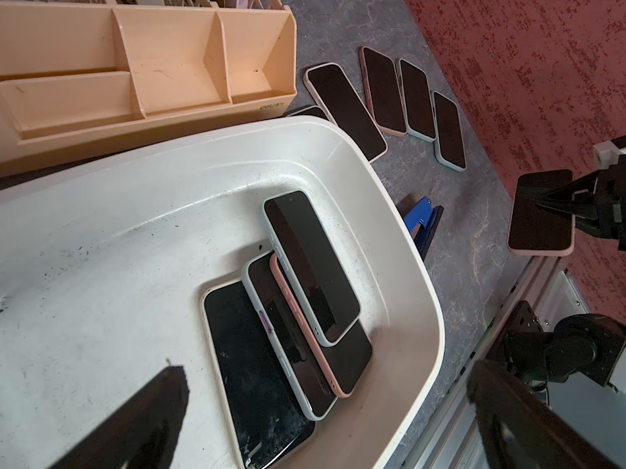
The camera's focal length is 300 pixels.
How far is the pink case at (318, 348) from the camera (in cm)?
27.1
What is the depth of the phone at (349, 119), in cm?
41.7
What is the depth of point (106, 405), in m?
0.220
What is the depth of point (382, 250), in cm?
35.1
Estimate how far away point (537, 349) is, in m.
0.414
